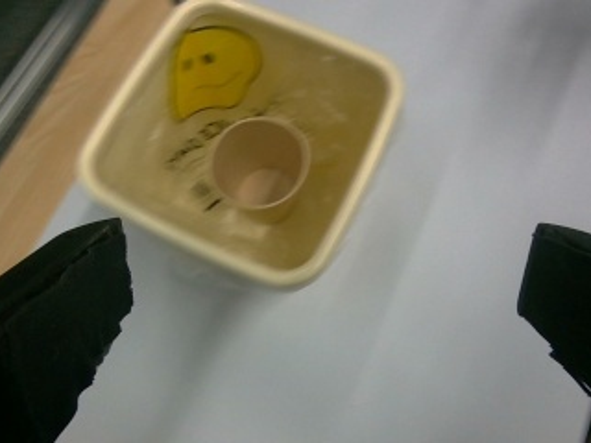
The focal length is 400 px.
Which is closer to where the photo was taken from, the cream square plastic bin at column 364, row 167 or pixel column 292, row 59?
Depth-wise, of the cream square plastic bin at column 364, row 167 and pixel column 292, row 59, the nearer is the cream square plastic bin at column 364, row 167.

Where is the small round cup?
The cup is inside the cream square bin.

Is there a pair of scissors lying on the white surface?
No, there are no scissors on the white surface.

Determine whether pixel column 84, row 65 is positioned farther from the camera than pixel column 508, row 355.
yes

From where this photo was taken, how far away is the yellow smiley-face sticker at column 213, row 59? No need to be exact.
Relative to the camera, the yellow smiley-face sticker at column 213, row 59 sits at a depth of 287 mm.

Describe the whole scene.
A cream-coloured square bin with rounded corners sits on a white surface, with a tan cup inside it along with a yellow shape bearing a face and some dark markings. Dark gripper fingers reach in from the left and right edges. A wood-toned strip and a dark area are visible at the upper left, and the picture is slightly blurry.

